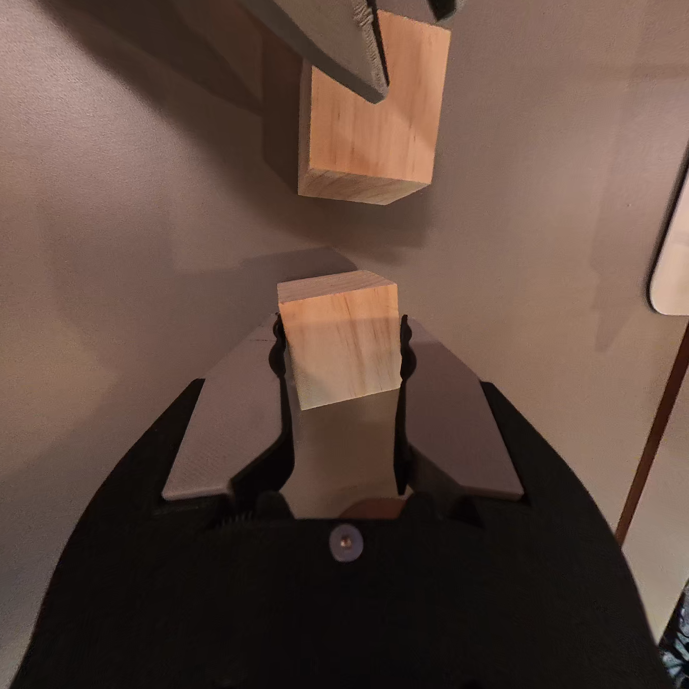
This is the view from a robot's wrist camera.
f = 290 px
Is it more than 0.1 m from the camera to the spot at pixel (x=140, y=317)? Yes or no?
yes
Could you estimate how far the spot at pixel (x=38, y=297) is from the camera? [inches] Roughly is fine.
about 5 in
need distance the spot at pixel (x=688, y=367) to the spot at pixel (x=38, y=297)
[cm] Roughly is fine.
about 49 cm
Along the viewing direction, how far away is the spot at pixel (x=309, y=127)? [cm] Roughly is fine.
about 11 cm
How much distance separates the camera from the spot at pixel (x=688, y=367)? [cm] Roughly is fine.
about 27 cm
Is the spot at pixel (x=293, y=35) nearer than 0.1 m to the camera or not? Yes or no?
yes
